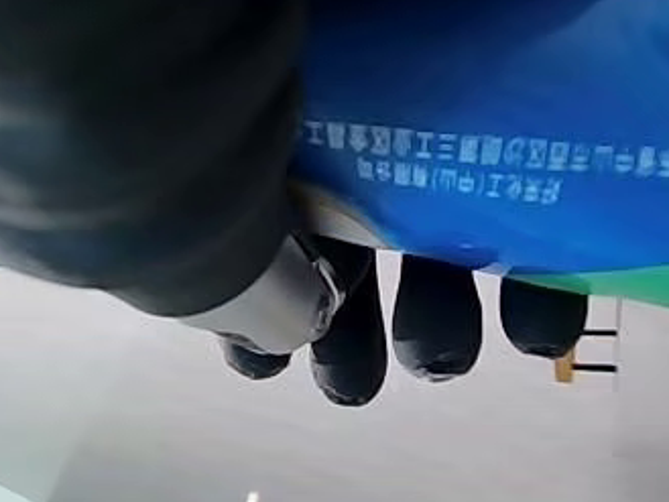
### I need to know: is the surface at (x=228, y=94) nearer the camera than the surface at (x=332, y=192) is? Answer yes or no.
yes

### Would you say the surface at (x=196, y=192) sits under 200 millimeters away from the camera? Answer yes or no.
yes

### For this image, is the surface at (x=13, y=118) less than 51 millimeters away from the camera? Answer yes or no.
no

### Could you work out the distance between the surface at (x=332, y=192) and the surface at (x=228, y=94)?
29 millimeters

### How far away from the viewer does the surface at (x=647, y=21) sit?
78 millimeters

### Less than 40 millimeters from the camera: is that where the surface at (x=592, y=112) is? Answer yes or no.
no

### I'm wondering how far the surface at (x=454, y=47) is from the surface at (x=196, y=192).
40 millimeters

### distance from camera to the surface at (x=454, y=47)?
89 millimeters

